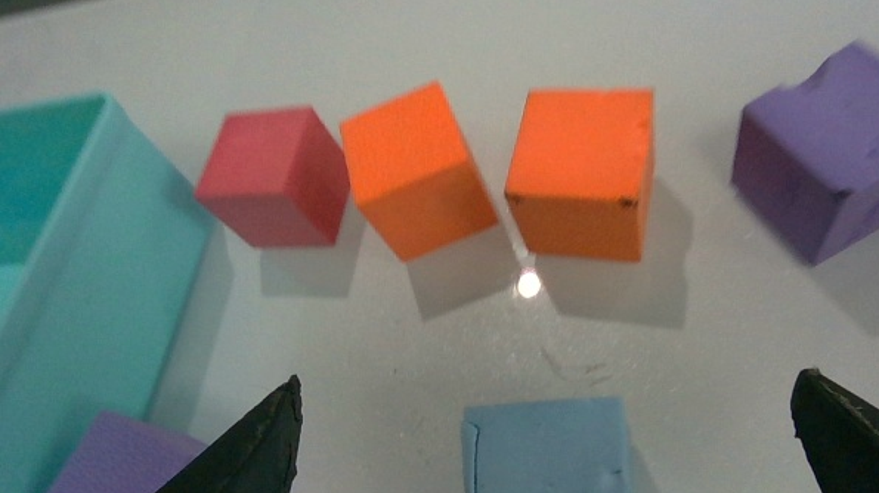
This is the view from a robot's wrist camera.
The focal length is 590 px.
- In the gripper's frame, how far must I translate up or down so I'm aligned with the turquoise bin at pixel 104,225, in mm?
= down by 71
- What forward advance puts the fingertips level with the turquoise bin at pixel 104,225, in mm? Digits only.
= 201
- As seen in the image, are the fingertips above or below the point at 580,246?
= below
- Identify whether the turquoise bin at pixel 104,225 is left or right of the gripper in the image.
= left
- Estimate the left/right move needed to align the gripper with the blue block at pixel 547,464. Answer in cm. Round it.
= right by 2
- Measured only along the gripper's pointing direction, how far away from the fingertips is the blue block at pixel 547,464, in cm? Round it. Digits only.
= 7
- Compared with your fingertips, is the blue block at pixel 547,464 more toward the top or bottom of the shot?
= bottom
